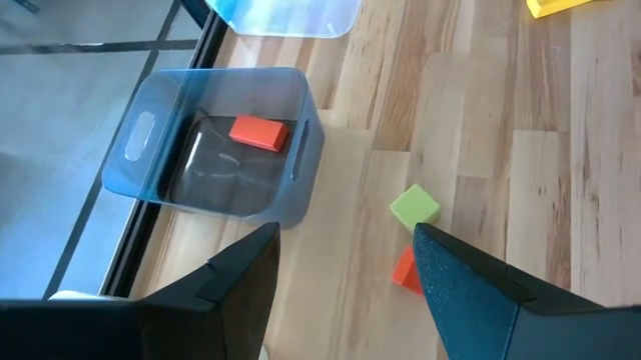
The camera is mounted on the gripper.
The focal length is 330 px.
Prompt: Is the red block near column 260, row 132 more in the foreground than the green cube near column 413, row 204? Write 1 for yes and 0 for no.
Response: 0

Prompt: Pixel column 170, row 263 or pixel column 575, row 137: which one is farther away from the camera?
Response: Pixel column 170, row 263.

Prompt: How far is pixel column 507, row 89 from me, looking through this camera in cm? Roughly is fine. Spell it out.
Response: Thirty-one centimetres.

Prompt: Pick the farther one: pixel column 344, row 340 or pixel column 435, row 236.
Response: Pixel column 344, row 340.

Prompt: Compute the depth of pixel column 524, row 142 in camera coordinates. Use cm. Roughly is fine. Spell it out.
Response: Twenty-nine centimetres.

Prompt: So how far is the green cube near column 413, row 204 from pixel column 524, row 142 in cm? Roughly is fine. Spell it out.
Response: Twelve centimetres.

Prompt: Are the camera and pixel column 607, row 166 more than 50 centimetres apart? Write 1 for yes and 0 for no.
Response: 0

